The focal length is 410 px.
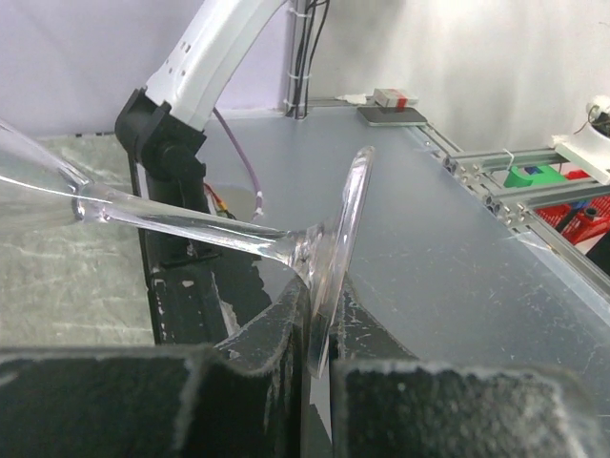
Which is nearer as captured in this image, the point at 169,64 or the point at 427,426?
the point at 427,426

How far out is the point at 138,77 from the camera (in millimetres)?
706

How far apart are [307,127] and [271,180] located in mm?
202

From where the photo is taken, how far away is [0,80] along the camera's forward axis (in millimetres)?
644

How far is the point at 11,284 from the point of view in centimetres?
44.6

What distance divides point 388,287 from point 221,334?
198 millimetres

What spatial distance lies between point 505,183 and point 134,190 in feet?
2.030

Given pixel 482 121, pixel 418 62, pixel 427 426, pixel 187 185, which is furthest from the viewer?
pixel 482 121

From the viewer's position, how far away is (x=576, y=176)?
780 millimetres

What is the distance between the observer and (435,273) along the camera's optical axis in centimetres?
51.5

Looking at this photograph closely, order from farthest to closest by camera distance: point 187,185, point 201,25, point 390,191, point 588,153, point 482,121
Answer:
point 482,121 → point 588,153 → point 390,191 → point 187,185 → point 201,25

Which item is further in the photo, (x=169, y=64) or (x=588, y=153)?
(x=588, y=153)

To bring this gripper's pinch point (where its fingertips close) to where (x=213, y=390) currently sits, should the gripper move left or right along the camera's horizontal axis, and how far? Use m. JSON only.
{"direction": "left", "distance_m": 0.016}

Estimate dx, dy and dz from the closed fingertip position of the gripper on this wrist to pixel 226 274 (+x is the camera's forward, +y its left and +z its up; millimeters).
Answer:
(327, 96, -33)

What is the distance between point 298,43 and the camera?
2.384 feet

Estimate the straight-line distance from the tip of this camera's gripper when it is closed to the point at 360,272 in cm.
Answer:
36.1

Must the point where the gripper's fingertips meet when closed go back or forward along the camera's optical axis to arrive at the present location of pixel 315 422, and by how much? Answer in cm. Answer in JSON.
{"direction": "back", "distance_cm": 9.7}

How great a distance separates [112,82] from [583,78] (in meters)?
1.597

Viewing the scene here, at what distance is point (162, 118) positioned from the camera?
0.428m

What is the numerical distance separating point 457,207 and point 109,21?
60.2 centimetres

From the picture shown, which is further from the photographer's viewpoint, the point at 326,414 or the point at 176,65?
the point at 176,65

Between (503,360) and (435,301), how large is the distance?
0.098m

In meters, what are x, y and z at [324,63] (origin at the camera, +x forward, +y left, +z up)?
(0.986, -0.049, 0.396)

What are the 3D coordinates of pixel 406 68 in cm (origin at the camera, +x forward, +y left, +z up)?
(108.4, -27.4, 43.1)

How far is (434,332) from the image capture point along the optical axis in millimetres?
444

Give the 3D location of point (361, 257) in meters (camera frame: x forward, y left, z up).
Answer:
(0.524, -0.074, -0.036)

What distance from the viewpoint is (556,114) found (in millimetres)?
1507
